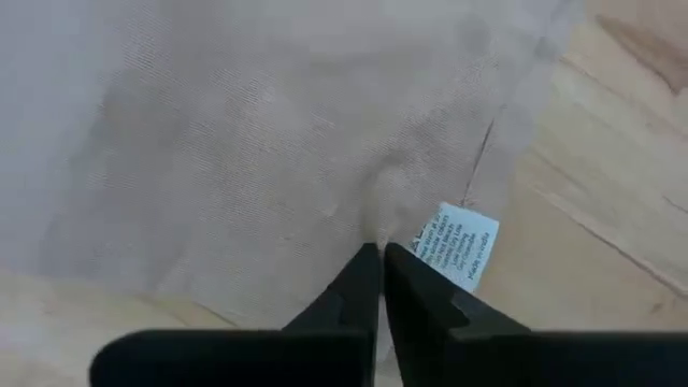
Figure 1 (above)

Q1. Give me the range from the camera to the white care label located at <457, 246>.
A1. 11.6 centimeters

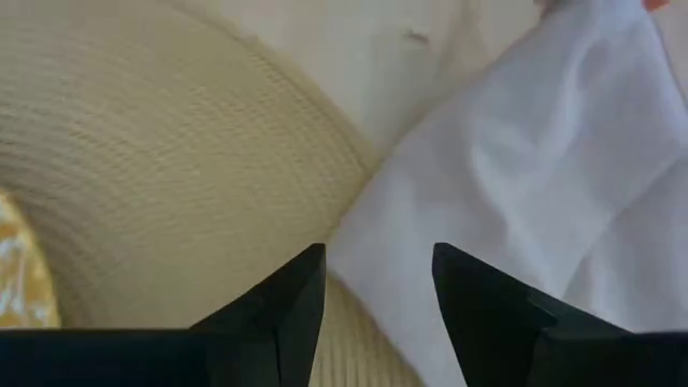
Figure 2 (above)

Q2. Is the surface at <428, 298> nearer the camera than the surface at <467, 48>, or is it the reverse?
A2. the surface at <428, 298>

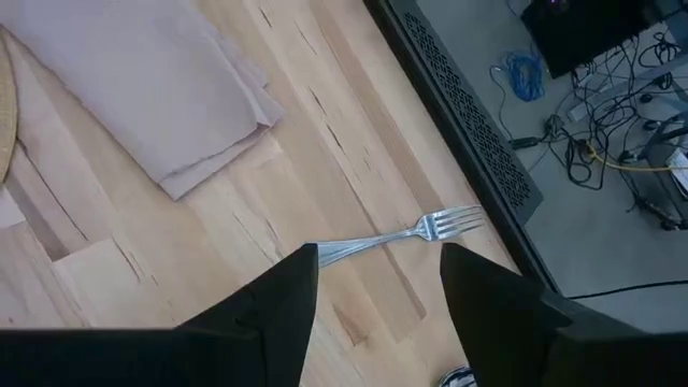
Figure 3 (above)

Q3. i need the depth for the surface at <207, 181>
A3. 26.8 centimeters

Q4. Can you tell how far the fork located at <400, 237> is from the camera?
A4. 33.5 centimeters

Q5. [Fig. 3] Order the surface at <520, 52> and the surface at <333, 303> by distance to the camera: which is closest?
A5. the surface at <333, 303>

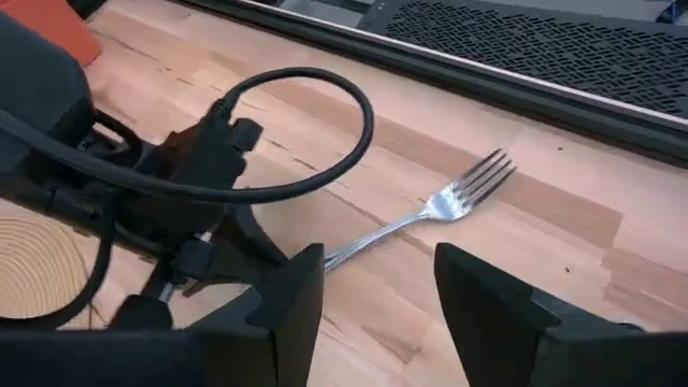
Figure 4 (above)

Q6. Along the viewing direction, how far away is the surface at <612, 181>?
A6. 25.2 centimeters

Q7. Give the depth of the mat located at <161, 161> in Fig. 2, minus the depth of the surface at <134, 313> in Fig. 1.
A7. 3.3 centimeters

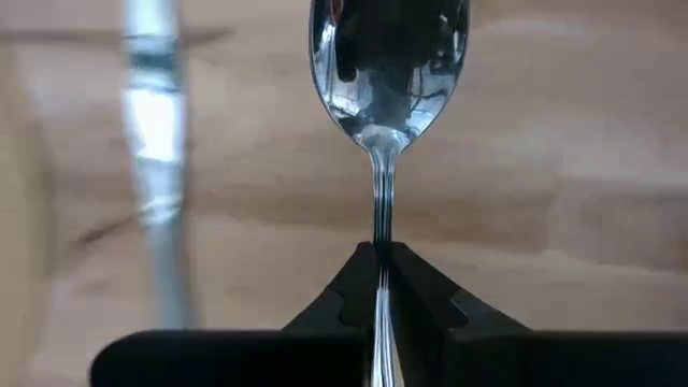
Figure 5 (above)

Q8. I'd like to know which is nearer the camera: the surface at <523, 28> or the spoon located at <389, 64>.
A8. the spoon located at <389, 64>

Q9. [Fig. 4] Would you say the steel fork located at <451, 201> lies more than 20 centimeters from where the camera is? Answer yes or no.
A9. yes

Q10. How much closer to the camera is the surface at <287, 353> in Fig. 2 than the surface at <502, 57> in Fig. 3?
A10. 183.8 centimeters

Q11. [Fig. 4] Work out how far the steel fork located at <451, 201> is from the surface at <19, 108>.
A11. 25.3 centimeters

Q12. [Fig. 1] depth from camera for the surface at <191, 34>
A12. 10.3 centimeters

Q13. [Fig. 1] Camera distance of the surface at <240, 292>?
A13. 11.3 centimeters

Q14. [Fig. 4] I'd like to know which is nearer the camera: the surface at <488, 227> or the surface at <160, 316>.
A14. the surface at <160, 316>

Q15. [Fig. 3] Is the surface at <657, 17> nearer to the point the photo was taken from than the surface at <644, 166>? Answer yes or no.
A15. yes

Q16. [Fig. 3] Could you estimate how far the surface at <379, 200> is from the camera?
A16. 33.7 centimeters

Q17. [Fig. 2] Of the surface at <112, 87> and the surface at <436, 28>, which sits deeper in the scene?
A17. the surface at <436, 28>

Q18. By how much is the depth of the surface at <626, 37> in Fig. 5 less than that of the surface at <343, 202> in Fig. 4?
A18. 15.7 centimeters

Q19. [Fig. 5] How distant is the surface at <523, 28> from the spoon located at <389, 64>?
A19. 8.4 centimeters

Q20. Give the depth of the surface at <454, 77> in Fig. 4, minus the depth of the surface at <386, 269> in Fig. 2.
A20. 15.0 centimeters

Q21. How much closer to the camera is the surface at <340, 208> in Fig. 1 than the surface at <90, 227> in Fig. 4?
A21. 8.4 centimeters

